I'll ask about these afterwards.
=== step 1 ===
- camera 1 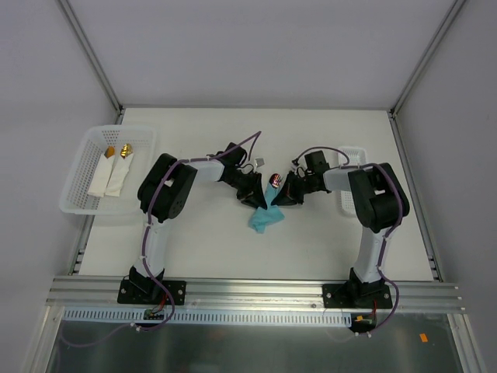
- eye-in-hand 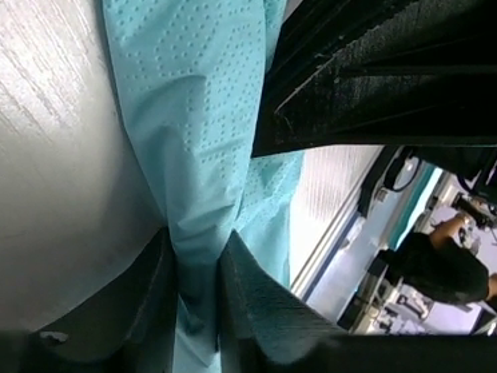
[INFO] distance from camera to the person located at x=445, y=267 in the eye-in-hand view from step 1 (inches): 120
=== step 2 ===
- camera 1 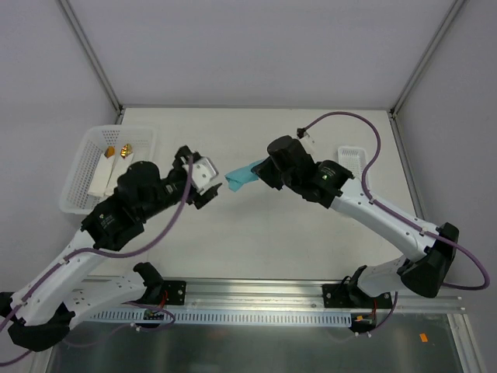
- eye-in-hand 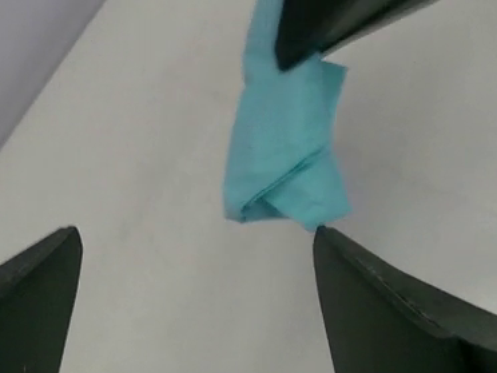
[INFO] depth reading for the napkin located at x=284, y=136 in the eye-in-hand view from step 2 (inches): 9
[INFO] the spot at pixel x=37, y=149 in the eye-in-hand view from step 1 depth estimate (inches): 4
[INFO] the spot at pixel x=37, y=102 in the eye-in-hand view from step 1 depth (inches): 3
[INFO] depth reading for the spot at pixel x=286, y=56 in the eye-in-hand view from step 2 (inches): 9
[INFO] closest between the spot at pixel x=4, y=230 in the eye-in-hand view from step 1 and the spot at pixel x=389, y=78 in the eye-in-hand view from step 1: spot at pixel x=4, y=230 in the eye-in-hand view from step 1
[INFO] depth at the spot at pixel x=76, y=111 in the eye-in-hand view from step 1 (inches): 4
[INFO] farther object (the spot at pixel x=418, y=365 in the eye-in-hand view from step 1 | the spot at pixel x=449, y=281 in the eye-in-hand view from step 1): spot at pixel x=449, y=281 in the eye-in-hand view from step 1
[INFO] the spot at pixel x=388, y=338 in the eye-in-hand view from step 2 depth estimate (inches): 4
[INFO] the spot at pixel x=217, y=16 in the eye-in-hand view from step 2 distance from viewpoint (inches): 25
